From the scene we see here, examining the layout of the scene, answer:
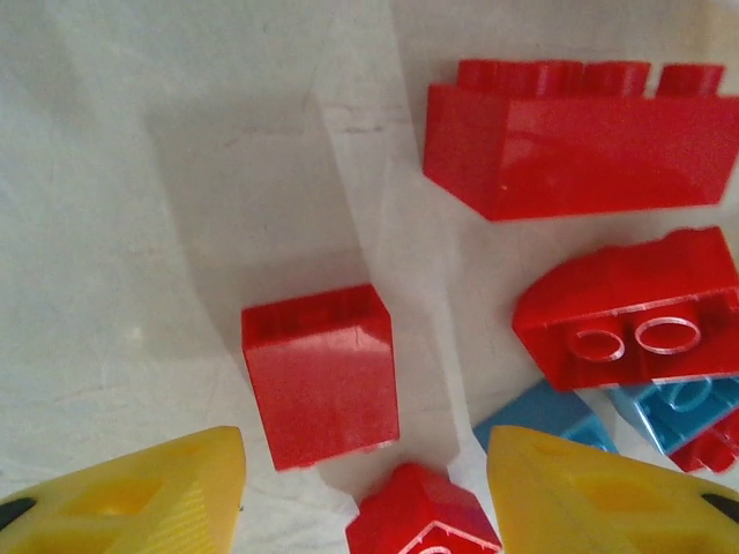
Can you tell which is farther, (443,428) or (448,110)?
(443,428)

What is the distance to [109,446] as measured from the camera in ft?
0.366

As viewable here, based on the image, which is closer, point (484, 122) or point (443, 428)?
point (484, 122)

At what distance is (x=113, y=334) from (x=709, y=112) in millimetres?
121

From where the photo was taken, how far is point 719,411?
0.128 metres

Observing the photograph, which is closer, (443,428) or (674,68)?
(674,68)

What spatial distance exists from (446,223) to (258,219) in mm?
43

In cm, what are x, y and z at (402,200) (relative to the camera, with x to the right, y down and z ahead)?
(0.9, -1.8, 10.2)

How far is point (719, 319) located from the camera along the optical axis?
110 millimetres

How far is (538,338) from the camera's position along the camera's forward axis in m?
0.117

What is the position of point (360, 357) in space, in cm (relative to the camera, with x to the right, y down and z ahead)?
(0.0, 1.7, 9.9)

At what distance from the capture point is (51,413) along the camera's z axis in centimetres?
10.4

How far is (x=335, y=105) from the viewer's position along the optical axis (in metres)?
0.089

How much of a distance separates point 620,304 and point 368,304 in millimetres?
56

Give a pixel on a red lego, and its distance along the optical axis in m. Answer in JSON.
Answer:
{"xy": [321, 375], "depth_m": 0.098}

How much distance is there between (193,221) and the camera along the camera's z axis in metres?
0.093

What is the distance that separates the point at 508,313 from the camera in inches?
4.87

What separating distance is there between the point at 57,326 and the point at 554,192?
102 mm
